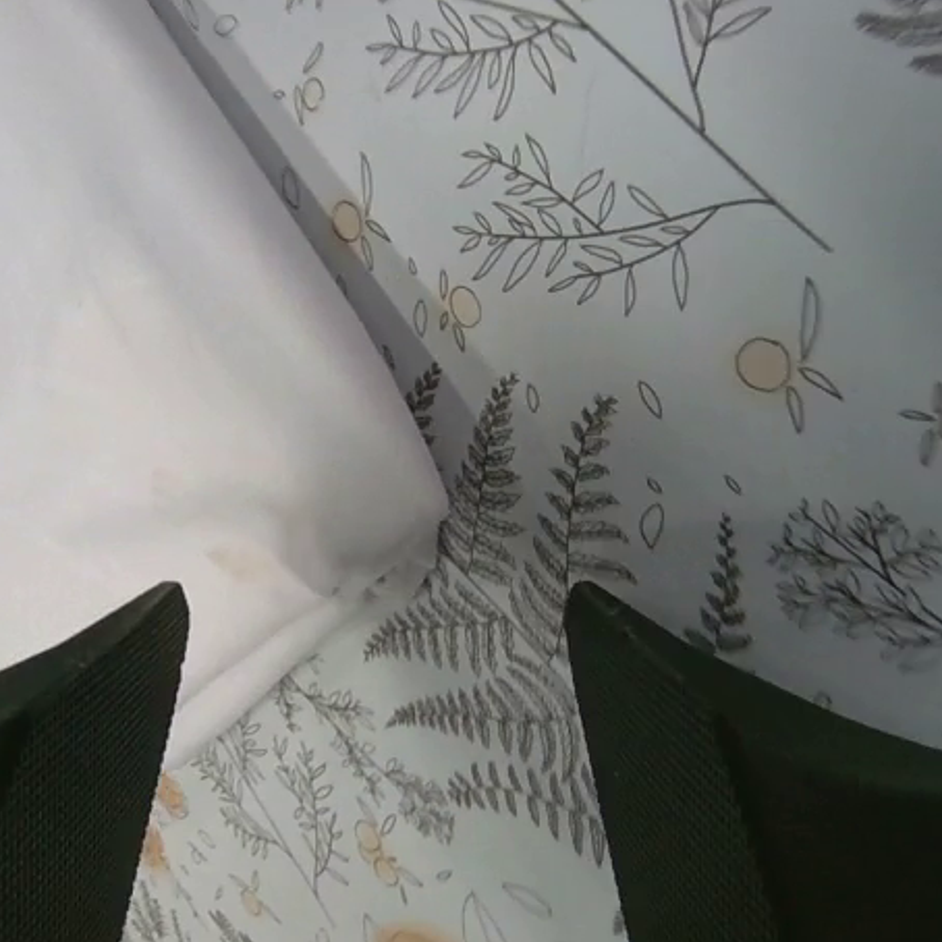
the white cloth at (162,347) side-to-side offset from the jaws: 2.0 inches to the left
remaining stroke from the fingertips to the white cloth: 2.7 inches
